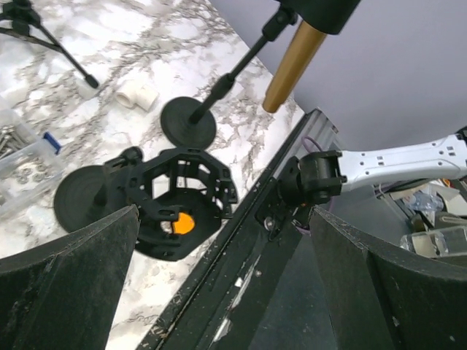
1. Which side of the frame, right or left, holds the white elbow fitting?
left
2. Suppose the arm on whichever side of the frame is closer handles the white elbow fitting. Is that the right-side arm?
no
